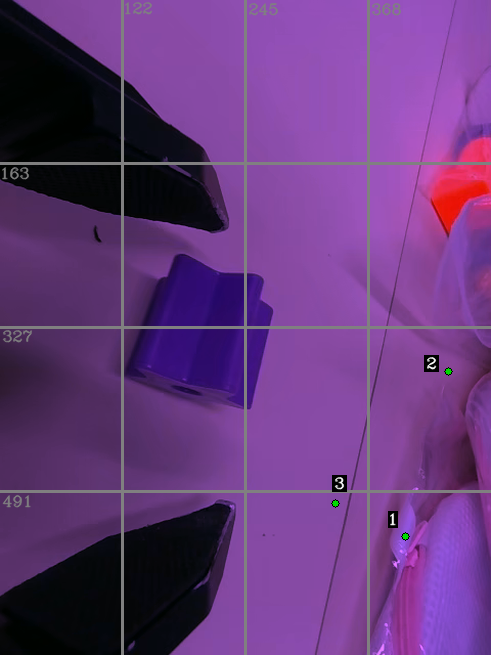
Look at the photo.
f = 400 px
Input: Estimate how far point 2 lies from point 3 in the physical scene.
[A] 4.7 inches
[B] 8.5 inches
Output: A
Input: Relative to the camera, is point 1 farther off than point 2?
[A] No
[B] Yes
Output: A
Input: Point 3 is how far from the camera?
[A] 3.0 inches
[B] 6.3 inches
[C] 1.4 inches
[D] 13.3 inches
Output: B
